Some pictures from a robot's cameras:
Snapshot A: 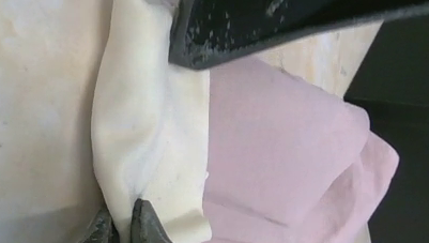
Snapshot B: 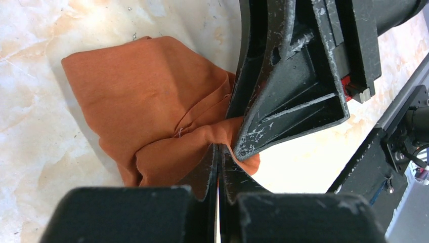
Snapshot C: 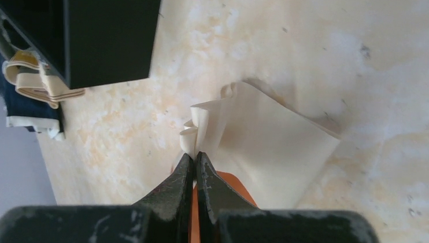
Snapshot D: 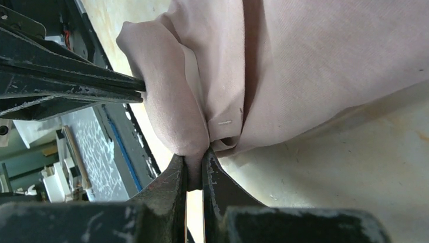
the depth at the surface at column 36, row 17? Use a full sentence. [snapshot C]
The photo places the surface at column 36, row 17 at a depth of 25.5 cm.
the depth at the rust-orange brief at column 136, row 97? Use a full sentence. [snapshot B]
The z-distance from the camera to the rust-orange brief at column 136, row 97 is 14.3 cm.
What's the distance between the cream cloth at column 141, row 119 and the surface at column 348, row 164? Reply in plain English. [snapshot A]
Straight-line distance, the cream cloth at column 141, row 119 to the surface at column 348, row 164: 14.4 cm.
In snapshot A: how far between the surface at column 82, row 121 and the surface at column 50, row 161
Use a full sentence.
distance from the surface at column 82, row 121 to the surface at column 50, row 161 is roughly 1.6 cm
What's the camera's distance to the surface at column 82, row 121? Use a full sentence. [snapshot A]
The camera sees the surface at column 82, row 121 at a depth of 13.4 cm.
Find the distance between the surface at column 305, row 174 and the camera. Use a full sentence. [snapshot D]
The camera sees the surface at column 305, row 174 at a depth of 11.2 cm.
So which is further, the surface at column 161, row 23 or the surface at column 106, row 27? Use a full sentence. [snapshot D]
Ranking the surface at column 161, row 23 and the surface at column 106, row 27 by depth, the farther comes out as the surface at column 106, row 27.
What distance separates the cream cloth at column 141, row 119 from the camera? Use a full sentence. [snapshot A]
The camera is separated from the cream cloth at column 141, row 119 by 13.5 cm.
